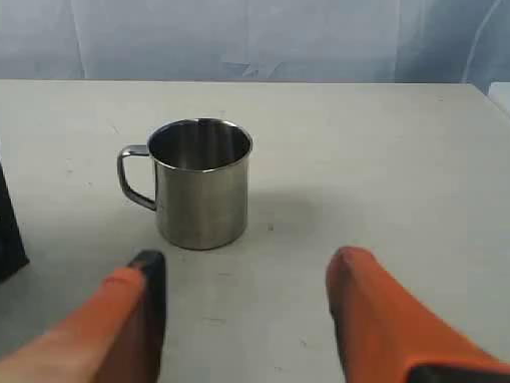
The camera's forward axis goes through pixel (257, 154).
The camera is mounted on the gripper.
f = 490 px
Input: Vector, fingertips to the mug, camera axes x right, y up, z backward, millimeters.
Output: (-50, 30, -316)
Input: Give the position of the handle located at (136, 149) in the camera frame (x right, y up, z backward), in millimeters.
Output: (-97, 4, -397)
